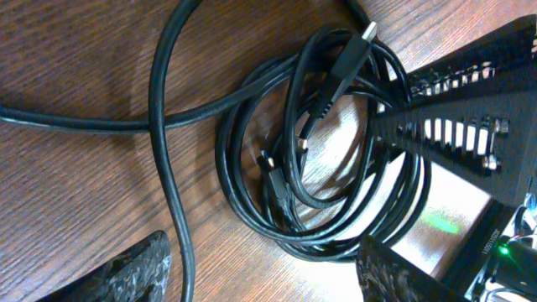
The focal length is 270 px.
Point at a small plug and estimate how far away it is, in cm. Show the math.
Pixel: (355, 54)
Endpoints: (314, 117), (375, 22)
Span in pixels = √((375 - 314)² + (117 - 22)²) = 113 px
Physical span ≈ 5.7 cm
Distance from the camera = focal length · physical span / span in pixels = 270 · 5.7 / 113 = 13.6 cm
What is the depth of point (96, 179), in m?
0.106
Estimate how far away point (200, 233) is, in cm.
13.7
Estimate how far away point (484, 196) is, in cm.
36.8
